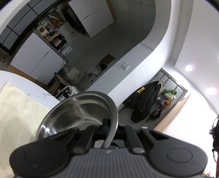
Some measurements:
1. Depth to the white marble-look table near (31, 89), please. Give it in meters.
about 0.309 m
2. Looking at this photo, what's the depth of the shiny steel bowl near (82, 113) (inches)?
about 6.9 in
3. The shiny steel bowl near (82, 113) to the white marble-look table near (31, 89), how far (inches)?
about 11.4 in
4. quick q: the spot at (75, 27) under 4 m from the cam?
yes
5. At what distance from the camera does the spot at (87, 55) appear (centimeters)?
about 254.7 cm
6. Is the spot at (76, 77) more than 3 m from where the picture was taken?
no
